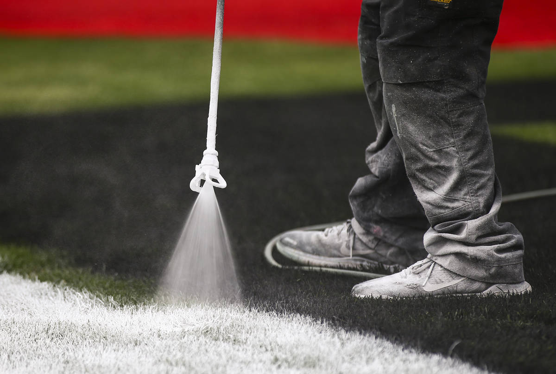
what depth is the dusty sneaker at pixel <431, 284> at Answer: approx. 1.46 m
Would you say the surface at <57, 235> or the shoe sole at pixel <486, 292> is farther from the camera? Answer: the surface at <57, 235>
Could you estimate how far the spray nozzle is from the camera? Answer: approx. 1.47 m
